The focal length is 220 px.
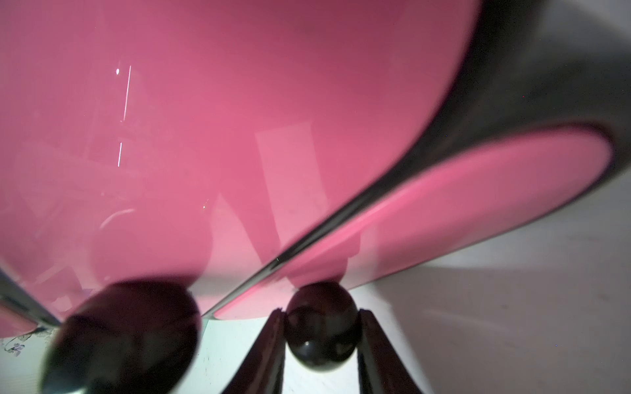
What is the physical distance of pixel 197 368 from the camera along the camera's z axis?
1.179 feet

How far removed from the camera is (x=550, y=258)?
65 mm

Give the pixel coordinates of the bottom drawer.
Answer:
(477, 204)

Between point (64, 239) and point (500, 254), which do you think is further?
point (500, 254)

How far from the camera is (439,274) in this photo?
0.09 meters

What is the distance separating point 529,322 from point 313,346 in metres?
0.07

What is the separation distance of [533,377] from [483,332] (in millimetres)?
14

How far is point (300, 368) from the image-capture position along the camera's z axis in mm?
146

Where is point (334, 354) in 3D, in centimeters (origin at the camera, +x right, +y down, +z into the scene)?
(0.6, 5.3, 7.9)

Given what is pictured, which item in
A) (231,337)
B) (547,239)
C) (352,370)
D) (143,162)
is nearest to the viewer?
(143,162)

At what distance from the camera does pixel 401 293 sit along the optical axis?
0.328 ft

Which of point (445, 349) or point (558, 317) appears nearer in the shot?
point (558, 317)

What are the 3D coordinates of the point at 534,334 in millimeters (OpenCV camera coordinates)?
(63, 38, 64)

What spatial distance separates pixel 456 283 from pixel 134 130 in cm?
10.4

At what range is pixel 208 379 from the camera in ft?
0.99

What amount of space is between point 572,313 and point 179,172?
0.336ft

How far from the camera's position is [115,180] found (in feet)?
0.14

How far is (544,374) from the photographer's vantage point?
0.201 feet
